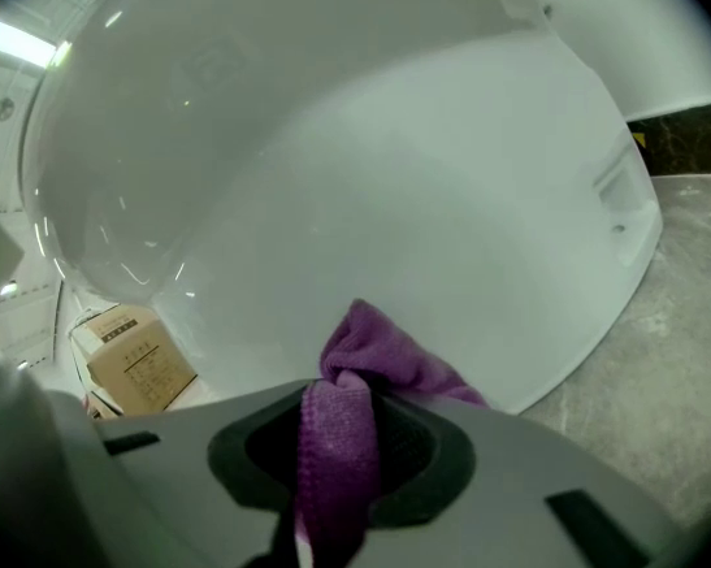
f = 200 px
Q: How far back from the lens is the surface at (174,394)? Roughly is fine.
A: About 802 mm.
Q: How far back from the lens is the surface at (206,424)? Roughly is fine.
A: About 47 mm.
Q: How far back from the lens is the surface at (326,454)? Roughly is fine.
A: About 63 mm.
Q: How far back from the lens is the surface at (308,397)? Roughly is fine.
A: About 78 mm.
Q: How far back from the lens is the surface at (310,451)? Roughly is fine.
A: About 64 mm.
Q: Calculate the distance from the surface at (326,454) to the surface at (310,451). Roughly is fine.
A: About 7 mm.
